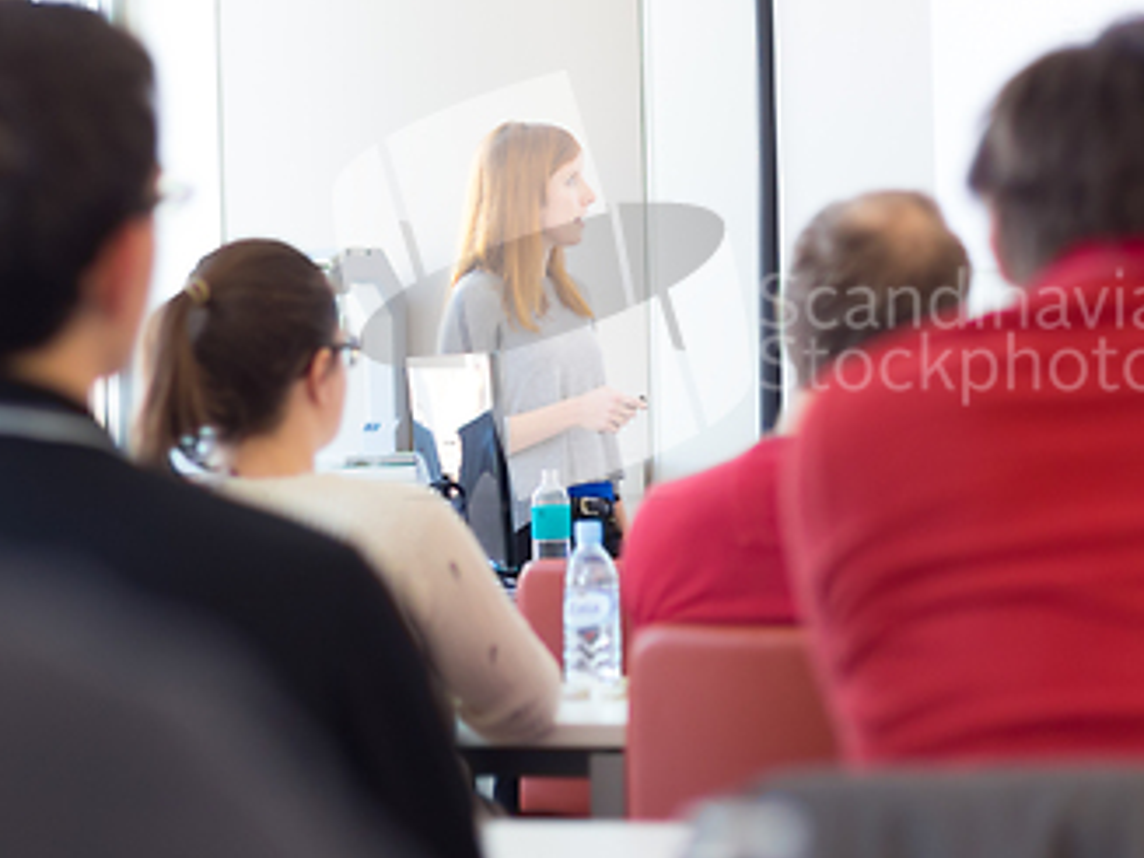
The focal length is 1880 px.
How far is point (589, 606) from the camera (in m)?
3.012
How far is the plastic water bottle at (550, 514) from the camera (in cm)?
360.0
